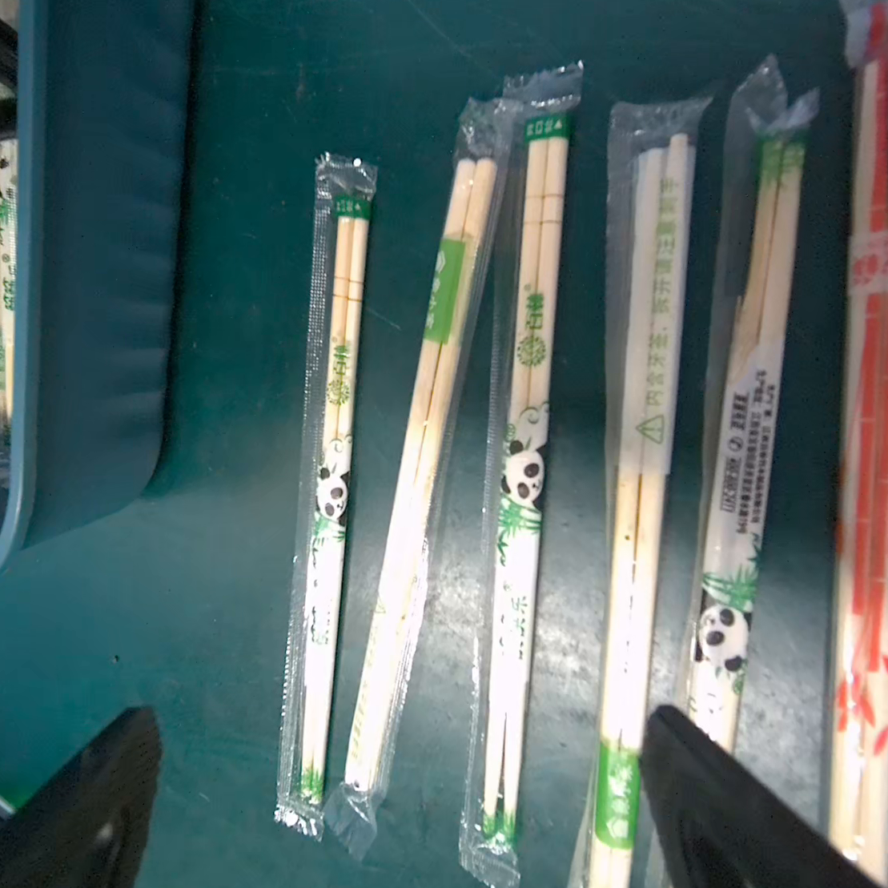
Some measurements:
* **the solid green label at 450,254 position wrt fingertips:** Right 1.7 centimetres, up 6.6 centimetres, forward 10.0 centimetres
